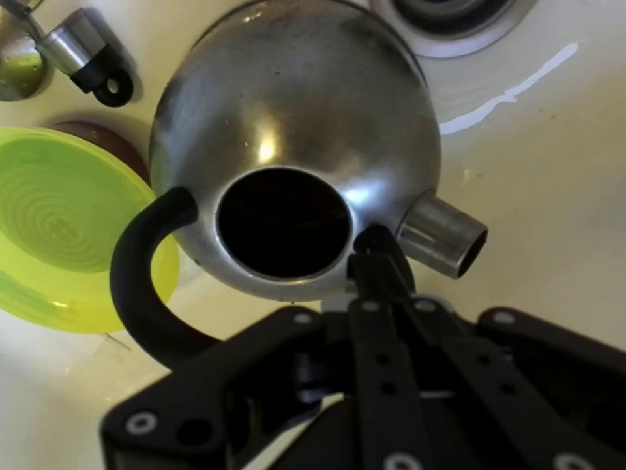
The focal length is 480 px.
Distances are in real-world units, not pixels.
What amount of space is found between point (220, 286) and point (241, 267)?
0.213m

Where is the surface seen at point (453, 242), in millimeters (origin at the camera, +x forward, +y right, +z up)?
(238, 68, -4)

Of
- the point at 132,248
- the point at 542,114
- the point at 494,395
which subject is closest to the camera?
the point at 494,395

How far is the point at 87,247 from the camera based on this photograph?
0.361 m

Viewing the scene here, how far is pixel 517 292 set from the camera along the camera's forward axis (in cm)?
44.6

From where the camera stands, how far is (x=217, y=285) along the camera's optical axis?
0.458 m

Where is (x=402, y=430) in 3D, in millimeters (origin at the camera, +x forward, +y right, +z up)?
(76, 14, -31)

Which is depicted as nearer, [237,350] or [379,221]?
[237,350]

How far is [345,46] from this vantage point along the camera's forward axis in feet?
0.767

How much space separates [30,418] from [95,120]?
352 millimetres

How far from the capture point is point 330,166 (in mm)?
224

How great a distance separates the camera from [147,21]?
1.038ft

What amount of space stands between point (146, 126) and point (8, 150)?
0.316 ft

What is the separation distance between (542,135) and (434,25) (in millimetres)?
116

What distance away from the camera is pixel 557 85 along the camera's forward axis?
1.120ft

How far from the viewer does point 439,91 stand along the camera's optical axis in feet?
1.134

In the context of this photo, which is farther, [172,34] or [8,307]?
[8,307]
